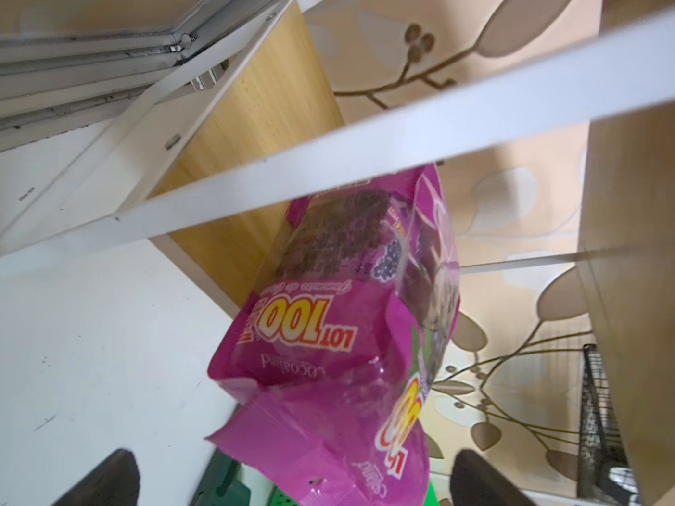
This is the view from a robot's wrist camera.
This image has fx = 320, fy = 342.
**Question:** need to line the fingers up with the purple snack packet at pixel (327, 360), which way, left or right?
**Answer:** right

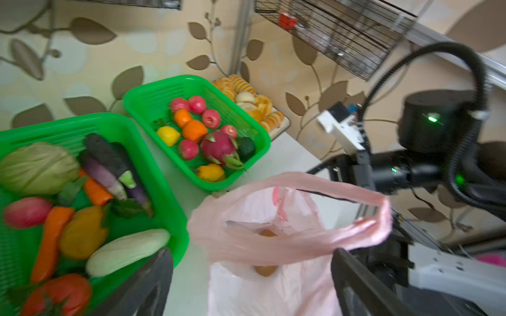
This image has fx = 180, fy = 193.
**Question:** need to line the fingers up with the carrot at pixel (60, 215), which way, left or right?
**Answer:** left

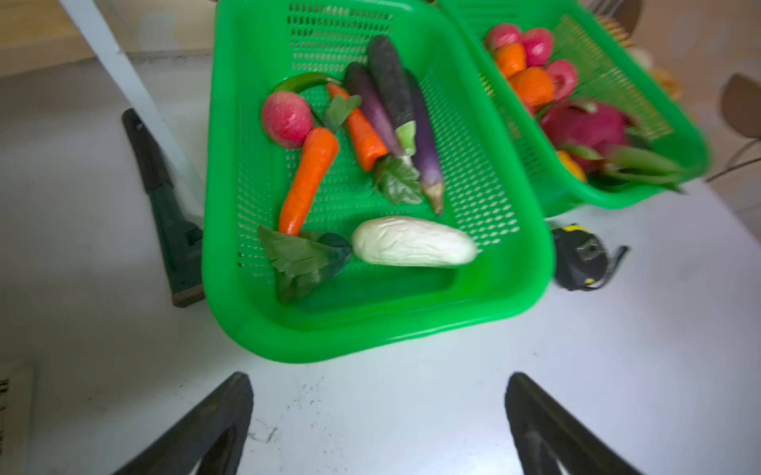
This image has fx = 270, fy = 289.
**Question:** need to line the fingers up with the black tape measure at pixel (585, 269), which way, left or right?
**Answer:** right

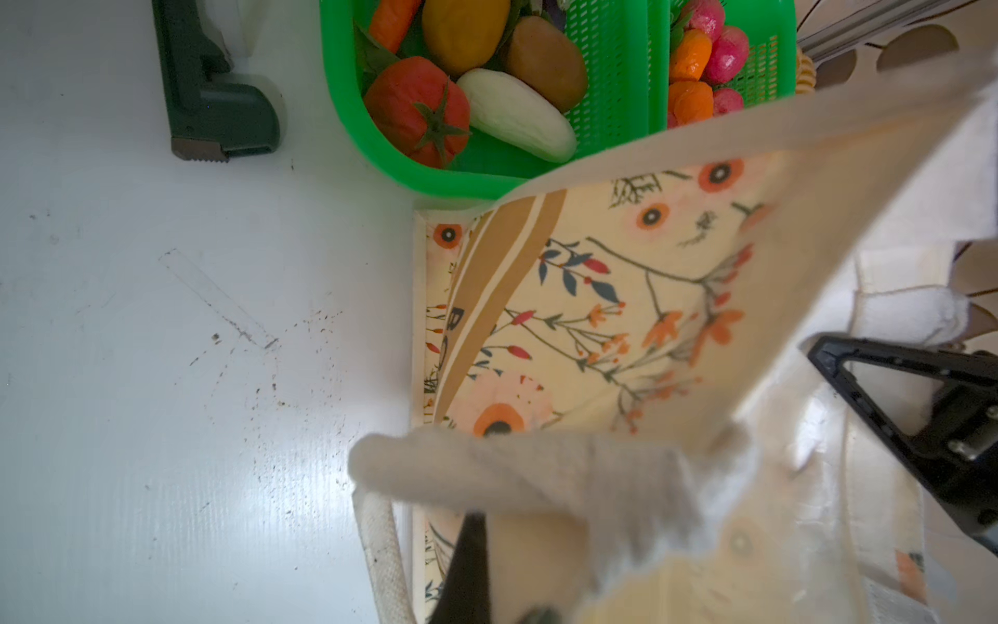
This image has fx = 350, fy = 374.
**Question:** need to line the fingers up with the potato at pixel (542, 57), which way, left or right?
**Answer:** right

